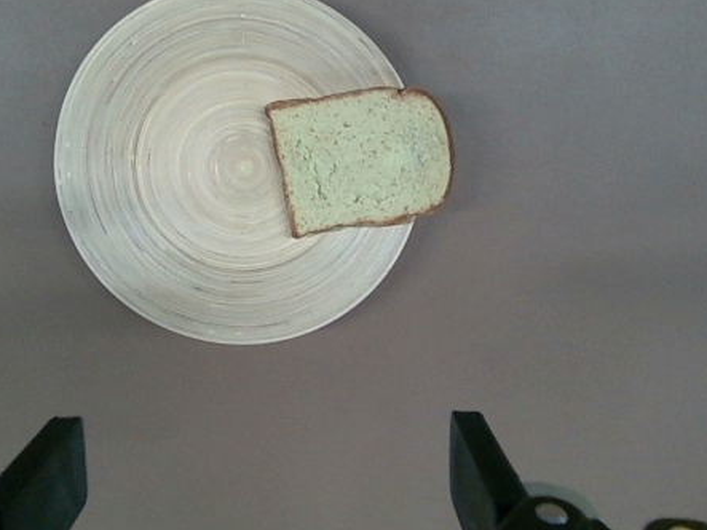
Looking at this frame, how far are the fingertips from the plate at <161, 170>?
39.9 centimeters
